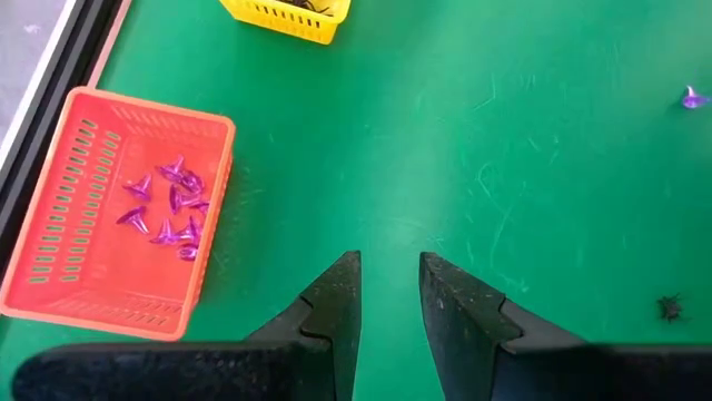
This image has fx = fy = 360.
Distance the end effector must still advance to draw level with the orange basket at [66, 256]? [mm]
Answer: about 132mm
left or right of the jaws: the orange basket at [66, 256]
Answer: left
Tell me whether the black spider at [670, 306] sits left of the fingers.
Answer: no
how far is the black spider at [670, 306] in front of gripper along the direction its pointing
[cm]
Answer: about 18.1cm
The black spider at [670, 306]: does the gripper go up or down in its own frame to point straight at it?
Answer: down
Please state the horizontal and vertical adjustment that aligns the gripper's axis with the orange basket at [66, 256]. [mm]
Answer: left: 223mm, then down: 68mm
